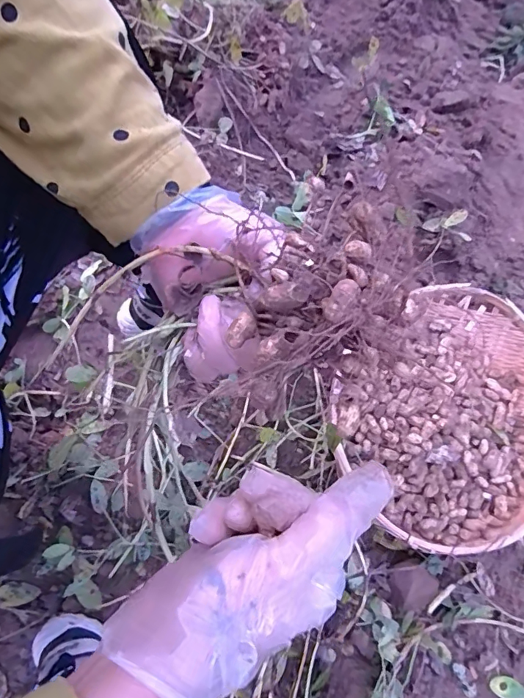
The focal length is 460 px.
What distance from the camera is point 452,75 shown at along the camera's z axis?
1.121 meters

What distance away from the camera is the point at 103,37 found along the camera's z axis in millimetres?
275

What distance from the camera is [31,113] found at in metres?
0.282

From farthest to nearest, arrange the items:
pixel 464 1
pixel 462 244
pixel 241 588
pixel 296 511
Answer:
pixel 464 1
pixel 462 244
pixel 296 511
pixel 241 588

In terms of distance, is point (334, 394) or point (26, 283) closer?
point (26, 283)

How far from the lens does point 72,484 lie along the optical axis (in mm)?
628

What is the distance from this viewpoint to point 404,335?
750 millimetres

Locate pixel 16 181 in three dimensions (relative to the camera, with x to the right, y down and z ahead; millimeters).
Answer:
(-194, -129, 364)

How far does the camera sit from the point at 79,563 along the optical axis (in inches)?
22.95

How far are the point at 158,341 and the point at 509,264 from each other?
0.831m

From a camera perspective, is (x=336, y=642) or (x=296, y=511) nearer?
(x=296, y=511)

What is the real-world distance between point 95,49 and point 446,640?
2.630 ft

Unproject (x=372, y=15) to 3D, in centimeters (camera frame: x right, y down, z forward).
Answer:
(25.3, -77.3, 116.4)

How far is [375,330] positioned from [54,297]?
25.74 inches

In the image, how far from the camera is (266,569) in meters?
0.194

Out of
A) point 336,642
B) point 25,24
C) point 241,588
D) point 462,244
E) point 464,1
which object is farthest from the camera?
point 464,1

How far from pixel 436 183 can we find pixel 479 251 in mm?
163

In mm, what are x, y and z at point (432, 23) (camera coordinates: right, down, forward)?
(413, -790, 1226)

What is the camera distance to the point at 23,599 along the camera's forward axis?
0.558 metres

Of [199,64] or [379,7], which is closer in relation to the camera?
[199,64]

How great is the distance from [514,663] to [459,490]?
27.2 centimetres

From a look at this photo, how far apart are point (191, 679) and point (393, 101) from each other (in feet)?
3.707

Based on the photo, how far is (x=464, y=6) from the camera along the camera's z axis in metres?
1.281
